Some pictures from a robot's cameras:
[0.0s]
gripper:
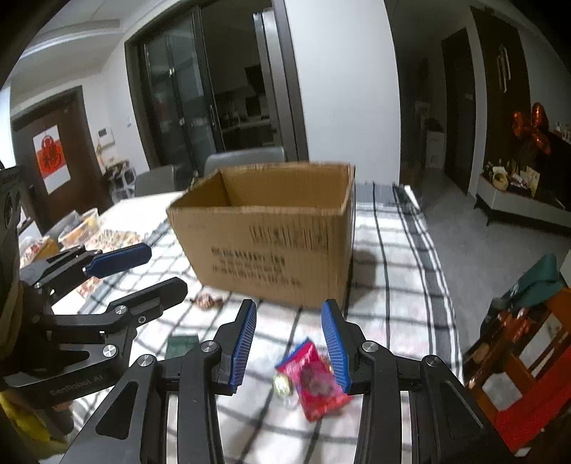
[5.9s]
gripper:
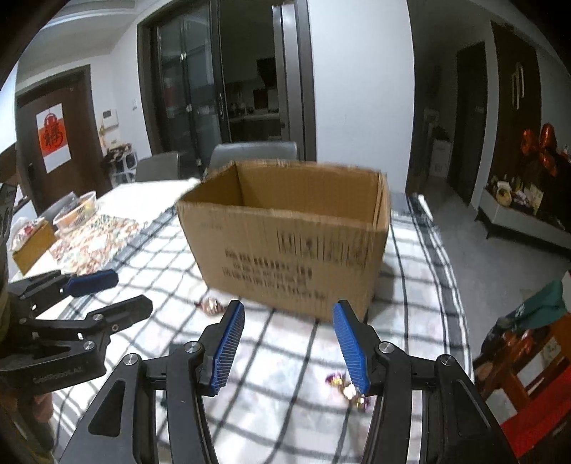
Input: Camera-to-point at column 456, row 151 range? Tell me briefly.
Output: 88.1 inches or so.
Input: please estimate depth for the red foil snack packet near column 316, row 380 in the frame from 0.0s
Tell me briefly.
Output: Roughly 7.1 inches.
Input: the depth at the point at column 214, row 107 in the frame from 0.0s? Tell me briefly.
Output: Depth: 54.1 inches.
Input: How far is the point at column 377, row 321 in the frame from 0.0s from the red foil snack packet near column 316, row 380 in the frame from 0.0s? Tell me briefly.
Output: approx 4.6 inches
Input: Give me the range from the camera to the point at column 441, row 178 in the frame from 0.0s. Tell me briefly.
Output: 94.2 inches.
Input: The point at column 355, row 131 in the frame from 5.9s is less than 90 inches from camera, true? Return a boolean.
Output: True
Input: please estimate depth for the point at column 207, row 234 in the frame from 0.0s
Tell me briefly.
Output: Roughly 10.1 inches.
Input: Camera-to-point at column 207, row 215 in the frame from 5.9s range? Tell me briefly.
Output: Around 8.6 inches.
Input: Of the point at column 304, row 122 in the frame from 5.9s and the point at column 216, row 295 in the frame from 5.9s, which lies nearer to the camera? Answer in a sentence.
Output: That would be the point at column 216, row 295 in the frame from 5.9s.
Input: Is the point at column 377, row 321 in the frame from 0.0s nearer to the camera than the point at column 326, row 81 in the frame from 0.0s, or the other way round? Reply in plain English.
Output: The point at column 377, row 321 in the frame from 0.0s, it seems.
